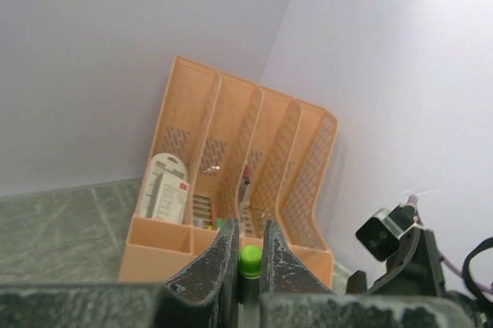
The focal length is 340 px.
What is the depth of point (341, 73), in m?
0.726
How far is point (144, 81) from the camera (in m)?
0.626
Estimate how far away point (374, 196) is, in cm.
72.1
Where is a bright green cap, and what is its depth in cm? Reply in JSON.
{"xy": [250, 259], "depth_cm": 11.1}
